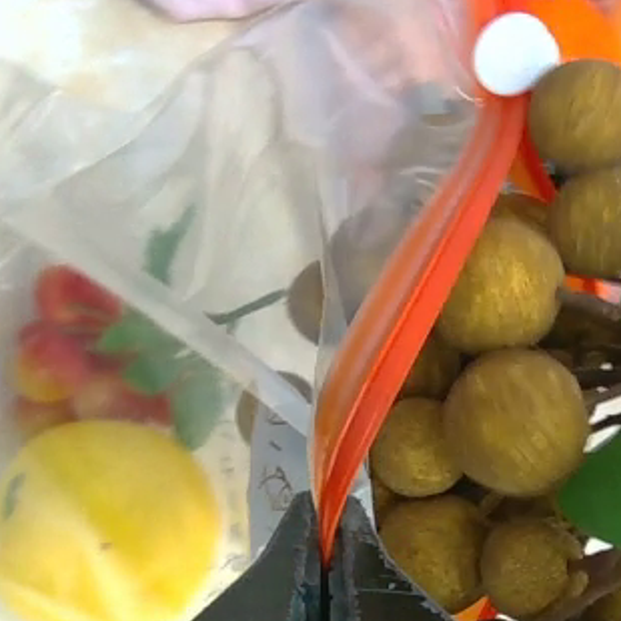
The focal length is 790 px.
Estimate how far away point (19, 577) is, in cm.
30.4
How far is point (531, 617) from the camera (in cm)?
15.5
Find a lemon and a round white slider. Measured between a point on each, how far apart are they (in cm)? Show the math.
Lemon: pixel (103, 545), depth ≈ 30.2 cm
Round white slider: pixel (517, 49), depth ≈ 15.0 cm
Gap in the image plane ≈ 17.3 cm
Depth gap = 30.2 - 15.0 = 15.2 cm
Total distance = √(gap in the image plane² + depth gap²) = √(17.3² + 15.2²) = 23.0 cm
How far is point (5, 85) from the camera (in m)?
0.322
